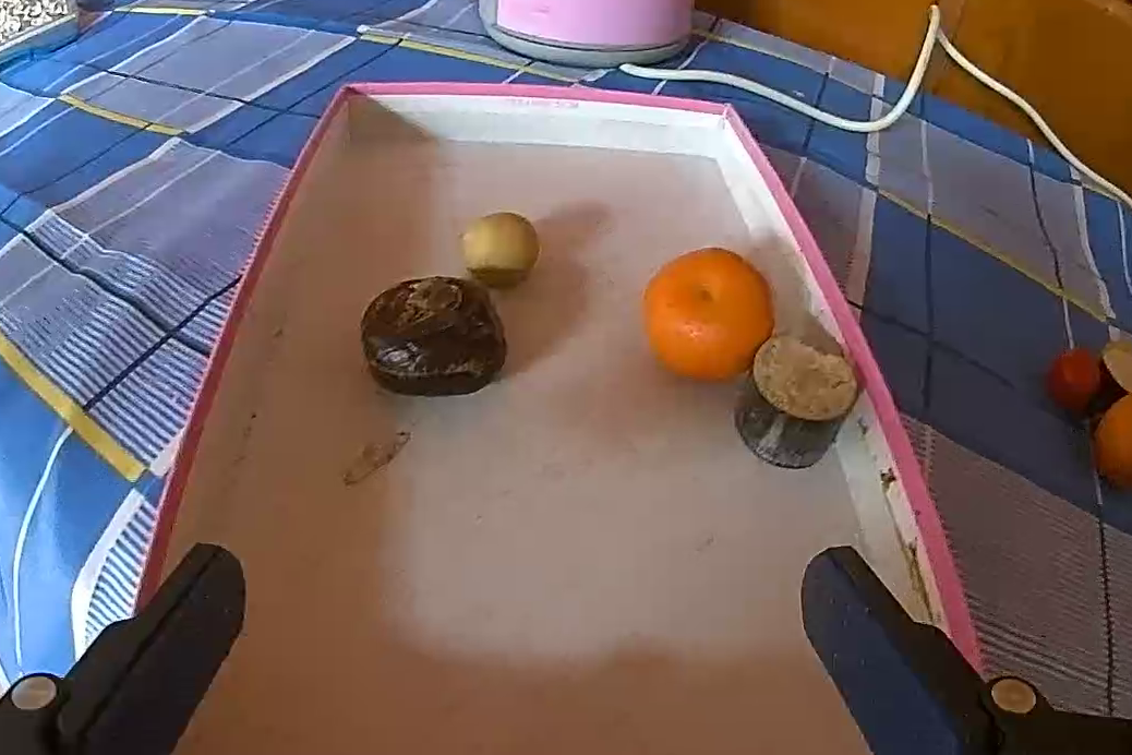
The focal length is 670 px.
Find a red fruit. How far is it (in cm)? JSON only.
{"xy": [1075, 378], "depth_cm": 21.9}
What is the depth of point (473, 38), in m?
0.426
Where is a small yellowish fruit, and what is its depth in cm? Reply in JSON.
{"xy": [501, 247], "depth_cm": 22.8}
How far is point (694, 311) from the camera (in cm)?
19.4
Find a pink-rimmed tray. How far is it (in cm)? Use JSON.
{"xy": [855, 332], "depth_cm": 19.5}
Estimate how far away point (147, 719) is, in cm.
6.9
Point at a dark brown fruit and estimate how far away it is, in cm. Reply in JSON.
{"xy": [432, 337], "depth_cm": 19.0}
